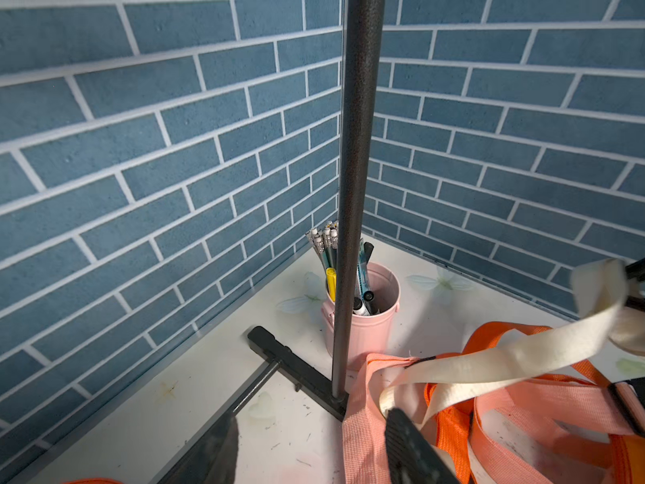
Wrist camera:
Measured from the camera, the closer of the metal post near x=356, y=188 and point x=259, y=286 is the metal post near x=356, y=188.
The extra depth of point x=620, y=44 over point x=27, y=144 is 10.2 cm.
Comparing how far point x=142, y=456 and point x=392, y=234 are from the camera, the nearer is point x=142, y=456.
